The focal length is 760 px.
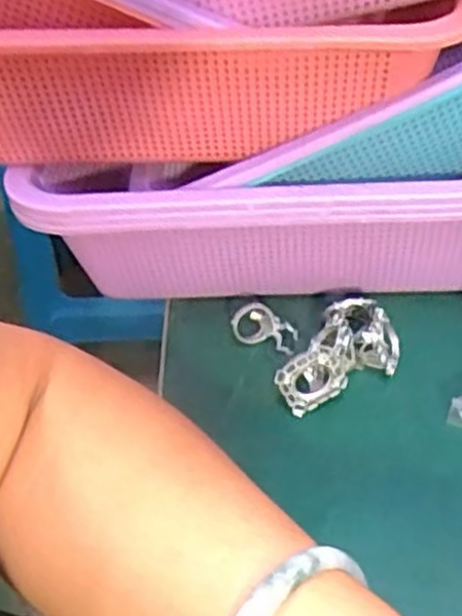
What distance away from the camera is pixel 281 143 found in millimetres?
359

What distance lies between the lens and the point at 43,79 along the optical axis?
33.7 cm

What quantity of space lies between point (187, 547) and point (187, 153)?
0.198 meters

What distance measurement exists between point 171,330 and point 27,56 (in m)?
0.166

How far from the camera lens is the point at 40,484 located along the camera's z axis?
282 mm

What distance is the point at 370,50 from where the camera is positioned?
0.314m

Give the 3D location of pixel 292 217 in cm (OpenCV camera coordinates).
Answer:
(2.9, -4.2, 35.6)

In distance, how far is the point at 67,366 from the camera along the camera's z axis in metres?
0.314

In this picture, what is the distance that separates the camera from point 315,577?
0.780ft

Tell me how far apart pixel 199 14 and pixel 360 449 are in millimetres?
202

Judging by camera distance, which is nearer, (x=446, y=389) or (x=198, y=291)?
(x=446, y=389)

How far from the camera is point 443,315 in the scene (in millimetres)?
418

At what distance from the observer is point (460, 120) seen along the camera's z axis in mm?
354

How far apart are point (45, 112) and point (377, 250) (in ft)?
0.561

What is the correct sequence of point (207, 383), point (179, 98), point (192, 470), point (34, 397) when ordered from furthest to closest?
point (207, 383) → point (179, 98) → point (34, 397) → point (192, 470)

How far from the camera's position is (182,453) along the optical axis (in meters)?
0.282

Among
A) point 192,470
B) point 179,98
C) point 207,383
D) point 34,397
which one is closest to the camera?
point 192,470

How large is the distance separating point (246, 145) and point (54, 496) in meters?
0.188

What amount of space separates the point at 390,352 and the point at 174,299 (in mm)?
129

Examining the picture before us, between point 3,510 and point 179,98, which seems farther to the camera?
point 179,98

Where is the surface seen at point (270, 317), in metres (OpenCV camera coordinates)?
(0.021, 0.005, 0.408)

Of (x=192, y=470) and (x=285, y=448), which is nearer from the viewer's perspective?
(x=192, y=470)

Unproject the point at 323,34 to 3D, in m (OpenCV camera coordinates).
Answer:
(0.038, -0.111, 0.311)
